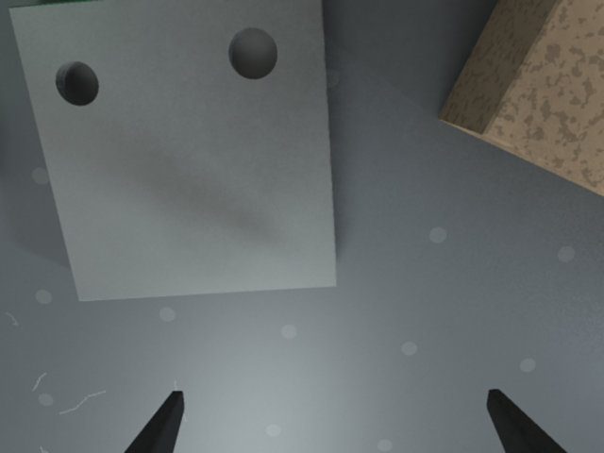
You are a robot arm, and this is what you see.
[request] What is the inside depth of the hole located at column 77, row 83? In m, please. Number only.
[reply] 0.012
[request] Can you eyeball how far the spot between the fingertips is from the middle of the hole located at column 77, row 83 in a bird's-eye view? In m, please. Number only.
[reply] 0.121
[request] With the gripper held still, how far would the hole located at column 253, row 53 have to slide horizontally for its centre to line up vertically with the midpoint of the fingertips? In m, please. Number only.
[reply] 0.101
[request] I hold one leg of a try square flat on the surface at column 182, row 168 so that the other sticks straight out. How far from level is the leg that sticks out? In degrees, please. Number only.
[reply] 90
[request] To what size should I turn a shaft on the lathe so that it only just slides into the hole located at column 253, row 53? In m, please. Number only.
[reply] 0.015
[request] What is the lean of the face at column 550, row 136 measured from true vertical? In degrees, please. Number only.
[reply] 90
